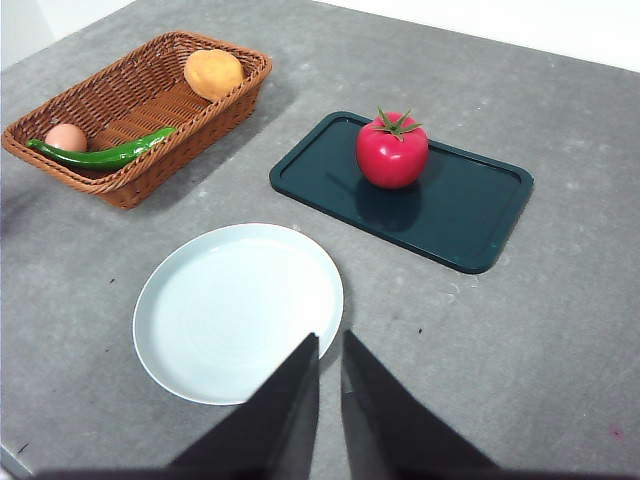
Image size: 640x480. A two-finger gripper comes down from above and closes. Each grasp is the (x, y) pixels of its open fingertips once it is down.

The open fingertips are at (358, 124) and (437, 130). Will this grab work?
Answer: No

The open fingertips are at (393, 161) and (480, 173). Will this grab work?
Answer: No

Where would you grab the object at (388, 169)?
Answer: [[349, 151], [433, 156]]

